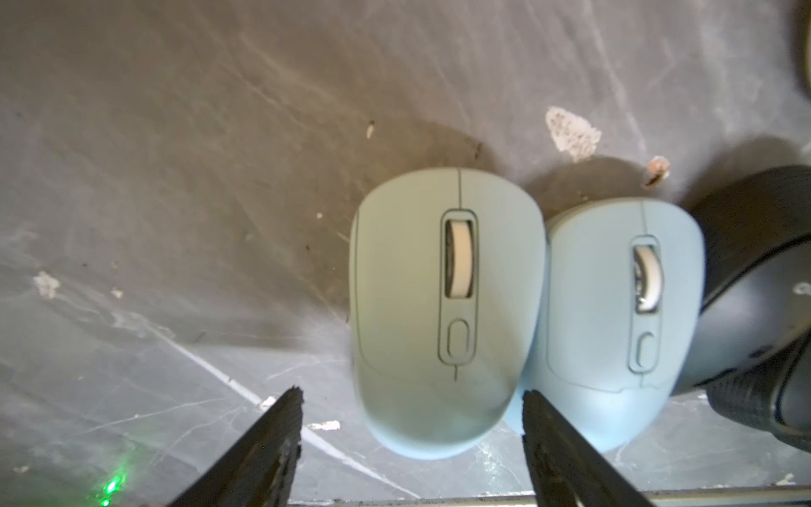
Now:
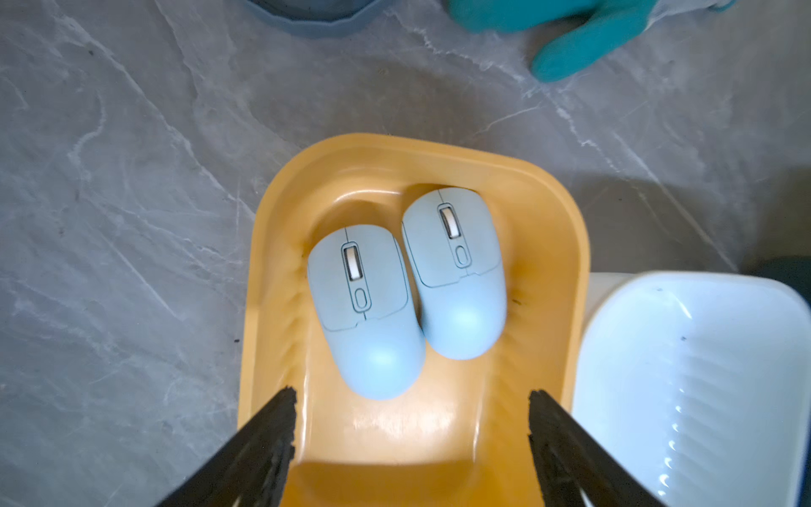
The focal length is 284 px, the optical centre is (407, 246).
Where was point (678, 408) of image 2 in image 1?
out of view
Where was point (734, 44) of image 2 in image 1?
out of view
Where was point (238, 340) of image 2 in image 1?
out of view
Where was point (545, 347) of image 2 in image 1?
out of view
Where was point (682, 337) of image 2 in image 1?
out of view
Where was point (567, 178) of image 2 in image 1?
out of view
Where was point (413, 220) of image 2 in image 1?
moved
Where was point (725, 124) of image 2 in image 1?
out of view
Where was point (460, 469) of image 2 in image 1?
out of view
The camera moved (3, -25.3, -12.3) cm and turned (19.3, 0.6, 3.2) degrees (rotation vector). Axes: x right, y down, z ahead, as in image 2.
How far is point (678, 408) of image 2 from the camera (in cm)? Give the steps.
Same point in image 1: out of view, so can't triangulate
Depth by eye ≈ 23.4 cm
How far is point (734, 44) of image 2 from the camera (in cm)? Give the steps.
Same point in image 1: out of view, so can't triangulate
Depth by eye ≈ 22.1 cm
